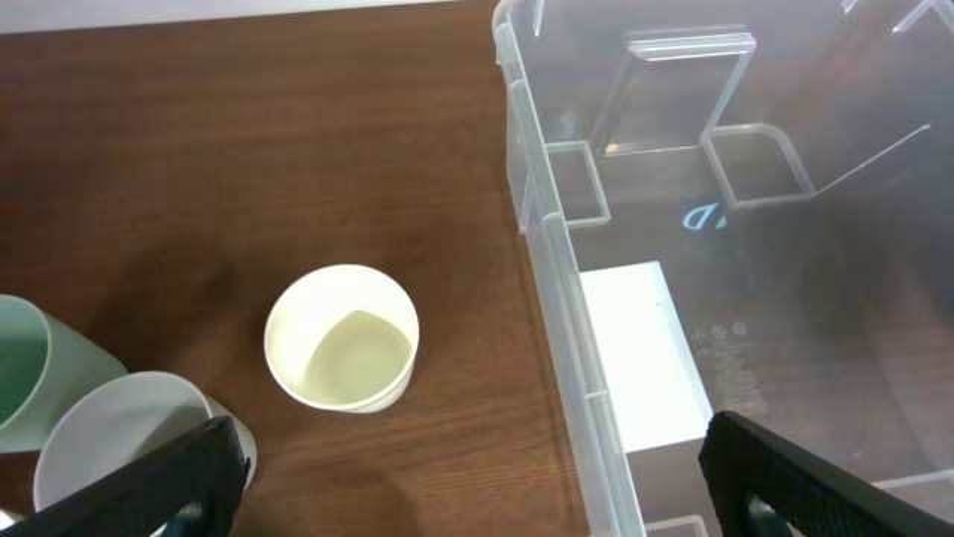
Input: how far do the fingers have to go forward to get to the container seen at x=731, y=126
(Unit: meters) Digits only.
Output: 0.346
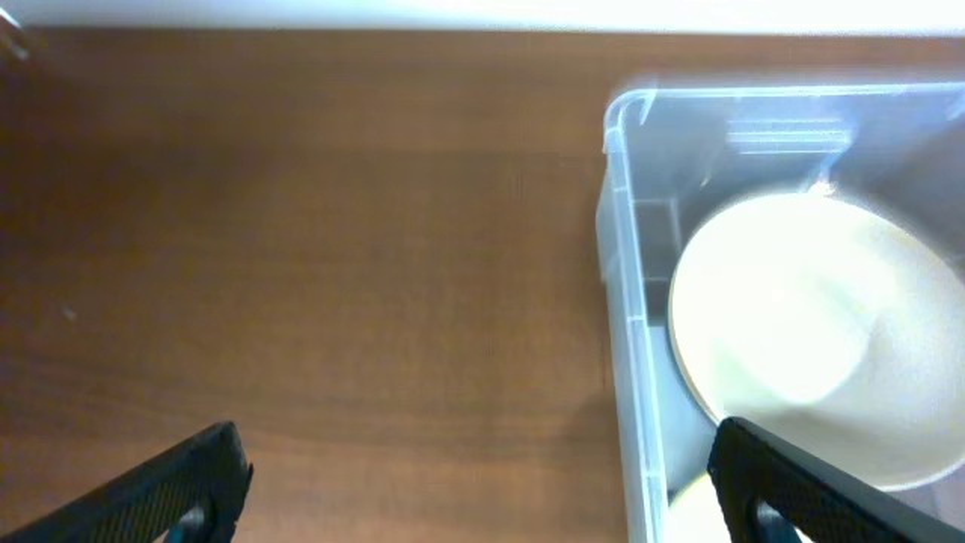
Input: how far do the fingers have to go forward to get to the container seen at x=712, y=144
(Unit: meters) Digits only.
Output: 0.303
